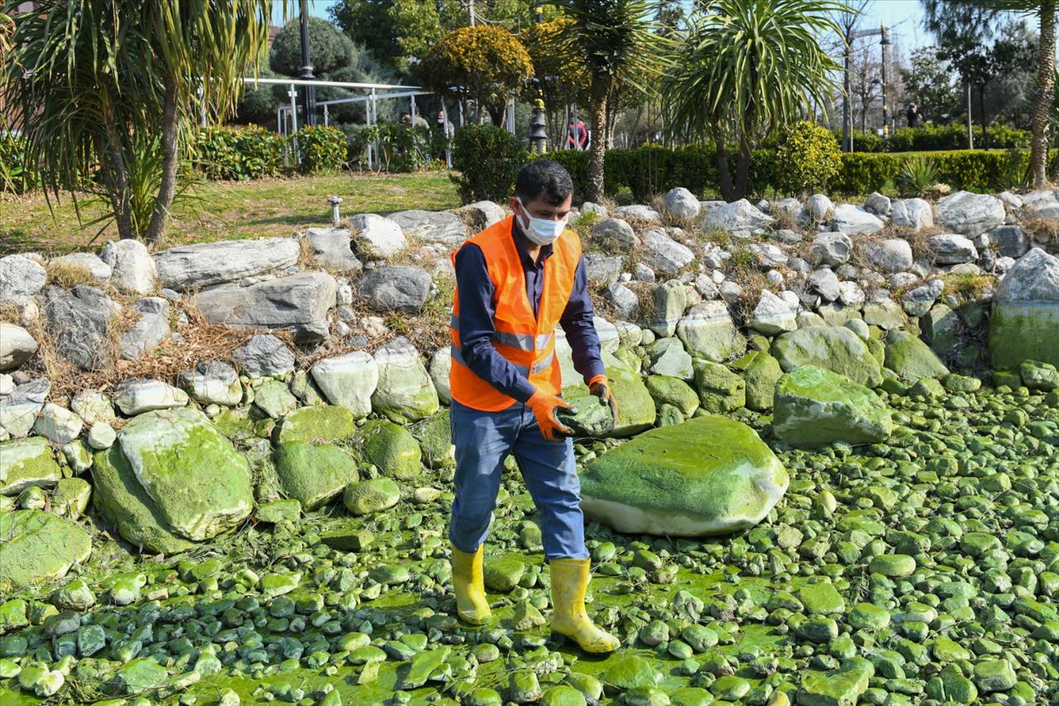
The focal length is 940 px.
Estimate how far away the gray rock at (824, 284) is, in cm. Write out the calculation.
Edge pixels: (811, 274), (839, 296)
Physical span ≈ 31.8 cm
Apparent span = √((839 − 811)² + (296 − 274)²) = 36 px
Distance from the camera = focal length × physical span ÷ apparent span = 940 × 31.8 ÷ 36 = 830.3 cm
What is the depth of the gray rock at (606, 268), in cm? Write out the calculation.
Edge pixels: (586, 267), (622, 267)
Physical span ≈ 30.5 cm
Apparent span = 622 − 586 = 36 px
Distance from the camera = focal length × physical span ÷ apparent span = 940 × 30.5 ÷ 36 = 796.4 cm
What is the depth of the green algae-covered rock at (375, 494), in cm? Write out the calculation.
Edge pixels: (342, 502), (400, 490)
Physical span ≈ 33.7 cm
Apparent span = √((400 − 342)² + (502 − 490)²) = 59 px
Distance from the camera = focal length × physical span ÷ apparent span = 940 × 33.7 ÷ 59 = 536.9 cm
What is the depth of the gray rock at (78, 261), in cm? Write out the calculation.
Edge pixels: (54, 257), (109, 280)
Physical span ≈ 38.5 cm
Apparent span = √((109 − 54)² + (280 − 257)²) = 60 px
Distance from the camera = focal length × physical span ÷ apparent span = 940 × 38.5 ÷ 60 = 603.2 cm
